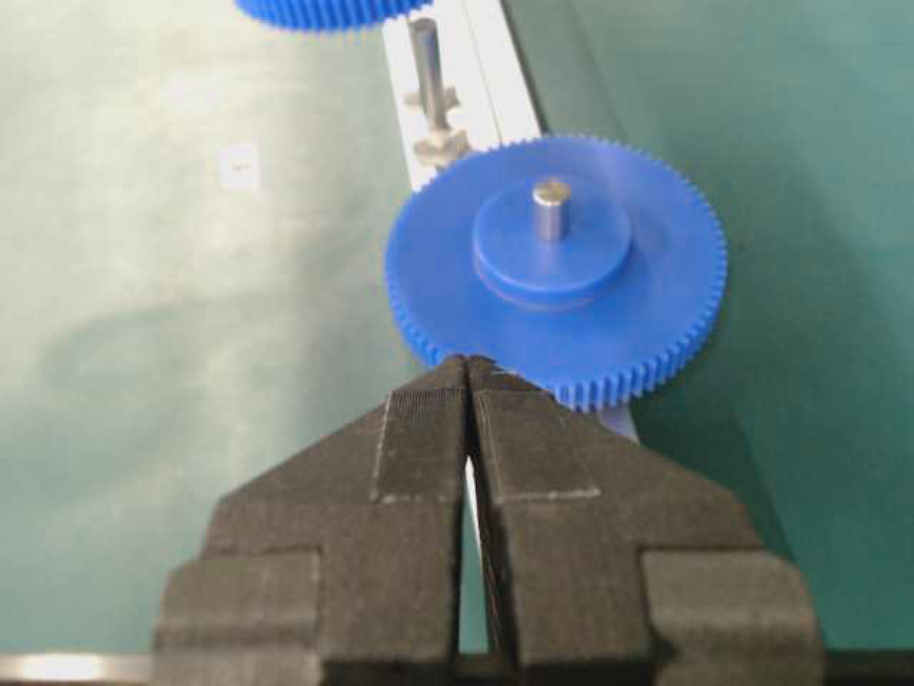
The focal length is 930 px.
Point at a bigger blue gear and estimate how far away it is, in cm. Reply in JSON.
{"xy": [557, 270], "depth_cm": 30.4}
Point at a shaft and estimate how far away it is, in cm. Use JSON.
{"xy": [424, 65], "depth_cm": 37.6}
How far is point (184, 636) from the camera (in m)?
0.078
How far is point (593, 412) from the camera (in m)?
0.313
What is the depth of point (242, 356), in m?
0.372
